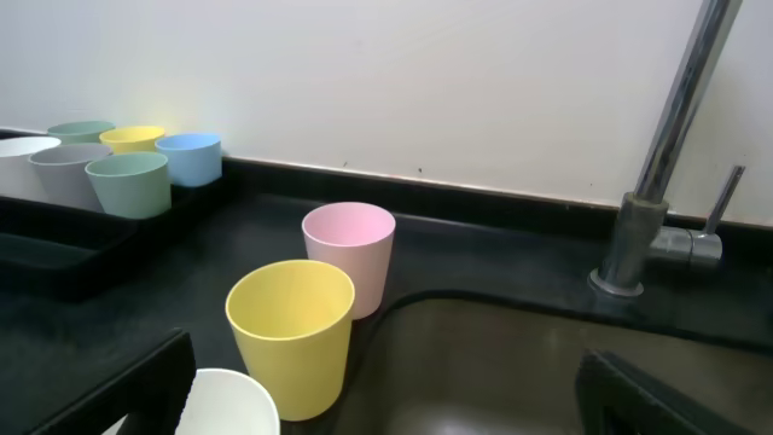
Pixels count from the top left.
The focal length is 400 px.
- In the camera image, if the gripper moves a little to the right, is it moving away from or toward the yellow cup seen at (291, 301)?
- Away from.
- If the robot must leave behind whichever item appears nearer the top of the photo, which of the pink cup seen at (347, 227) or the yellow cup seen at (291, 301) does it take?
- The yellow cup.
